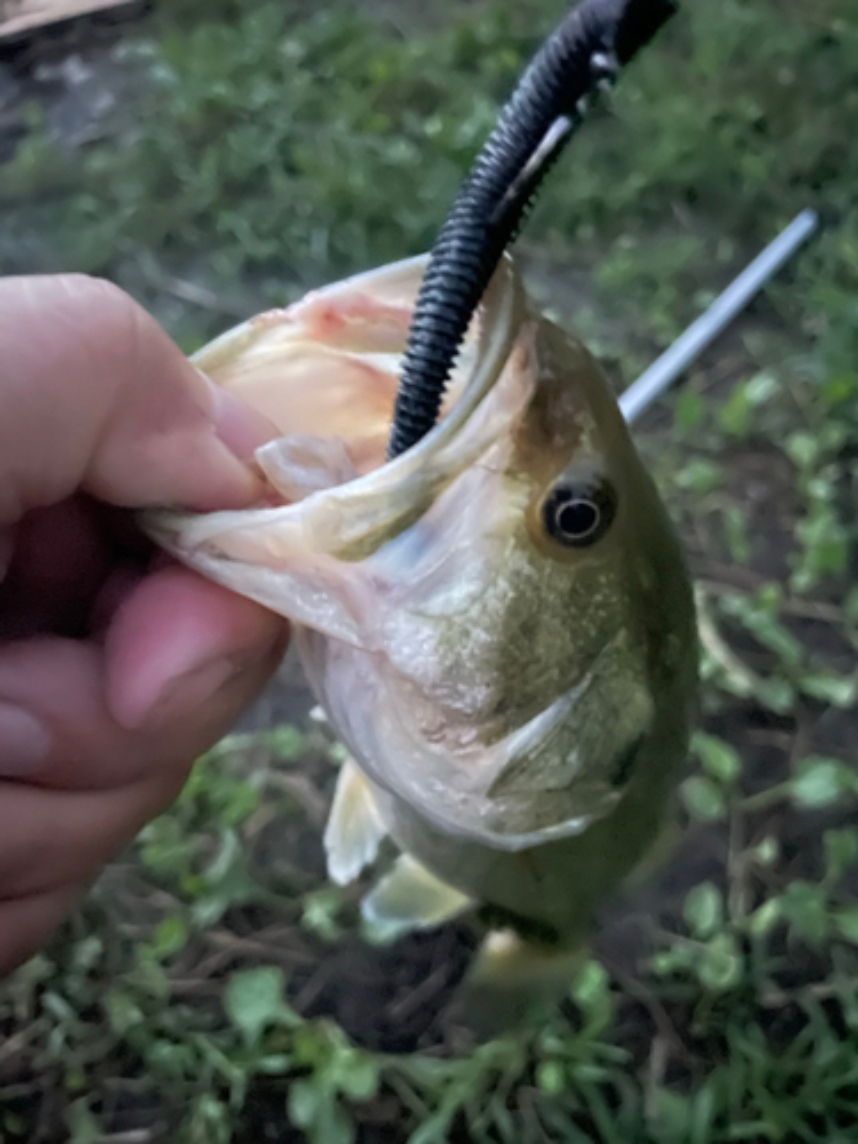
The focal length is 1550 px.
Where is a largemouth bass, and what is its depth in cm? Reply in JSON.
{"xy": [465, 609], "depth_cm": 24.6}
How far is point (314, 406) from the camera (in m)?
0.257
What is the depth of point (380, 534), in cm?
23.5
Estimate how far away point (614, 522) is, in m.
0.257
